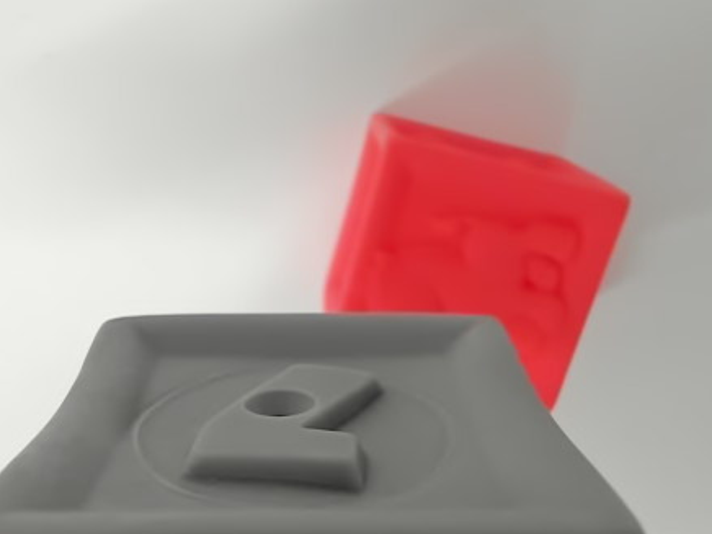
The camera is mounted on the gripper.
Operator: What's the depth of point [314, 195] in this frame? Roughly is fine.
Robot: 23 centimetres
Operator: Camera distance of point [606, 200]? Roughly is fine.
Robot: 18 centimetres
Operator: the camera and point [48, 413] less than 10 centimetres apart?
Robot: nope
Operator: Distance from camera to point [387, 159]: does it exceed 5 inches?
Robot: yep
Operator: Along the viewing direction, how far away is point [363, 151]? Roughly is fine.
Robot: 22 centimetres
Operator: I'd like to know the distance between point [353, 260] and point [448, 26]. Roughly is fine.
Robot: 8 centimetres
